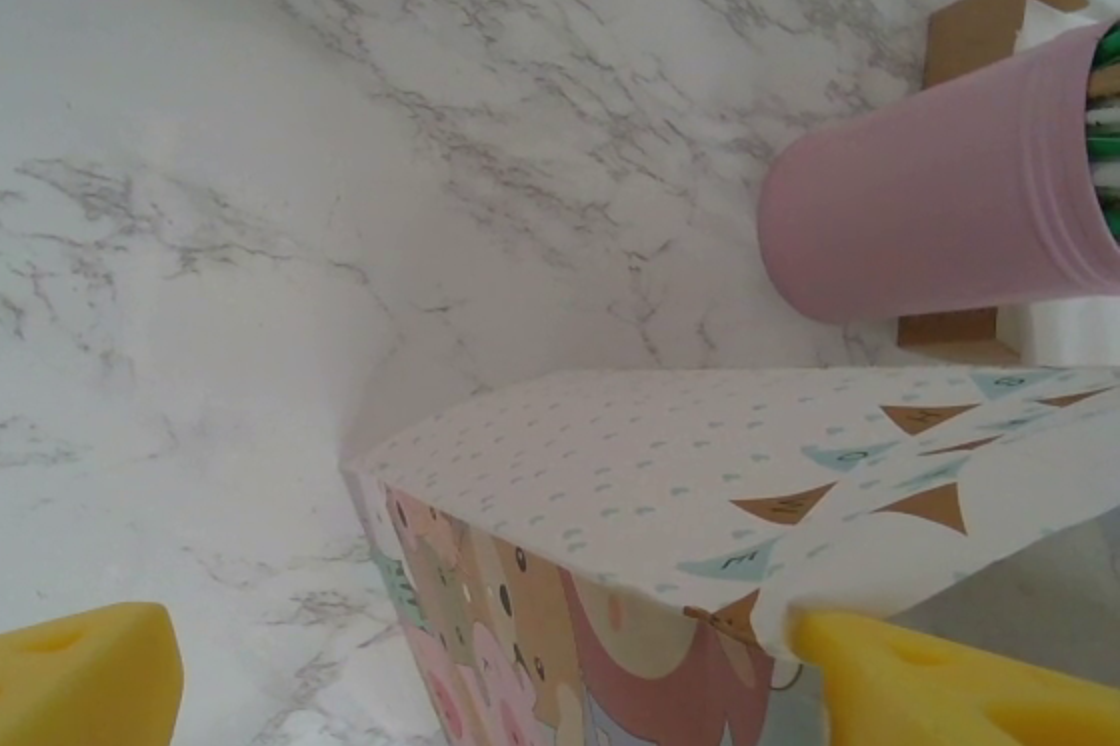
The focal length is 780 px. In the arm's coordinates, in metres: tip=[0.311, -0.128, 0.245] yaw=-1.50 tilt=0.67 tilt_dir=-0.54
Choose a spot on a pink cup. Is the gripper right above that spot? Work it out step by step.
Pink cup: pixel (945, 201)
Spot straight below the gripper: (240, 494)
Gap right in the image ≈ 0.267 m
Gap up in the image ≈ 0.125 m
Image right, in the arm's axes = (cos(yaw), sin(yaw)) = (cos(-1.50), sin(-1.50)) = (0.071, -0.997)
Image up, in the arm's axes = (-sin(yaw), cos(yaw)) = (0.997, 0.071)
Move = gap right × image right + gap up × image up = 0.267 × (0.071, -0.997) + 0.125 × (0.997, 0.071) = (0.144, -0.257) m
Goal = tip + move = (0.311, -0.128) + (0.144, -0.257) = (0.455, -0.385) m
Length of the move = √(0.144² + (-0.257)²) = 0.295 m
Lined up (within 0.02 m)? 0.295 ≥ 0.02, so no
